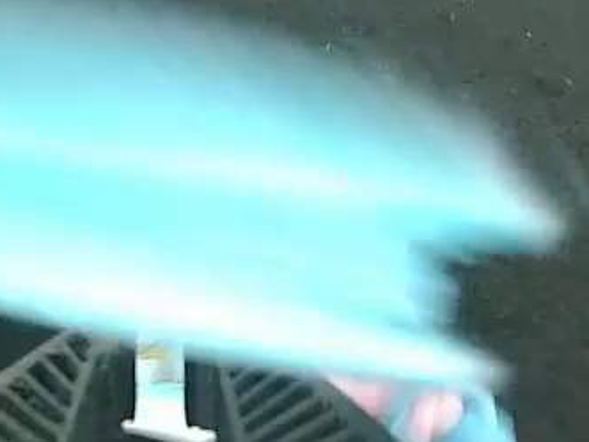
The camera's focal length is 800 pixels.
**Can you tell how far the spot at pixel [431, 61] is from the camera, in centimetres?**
25.9

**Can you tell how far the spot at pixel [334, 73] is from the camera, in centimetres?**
25.0

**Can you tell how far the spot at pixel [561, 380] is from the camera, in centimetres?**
20.8

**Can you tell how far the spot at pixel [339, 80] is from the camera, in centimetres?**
24.9

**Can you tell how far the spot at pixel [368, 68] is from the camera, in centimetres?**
25.3

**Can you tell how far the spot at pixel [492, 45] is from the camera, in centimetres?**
26.7

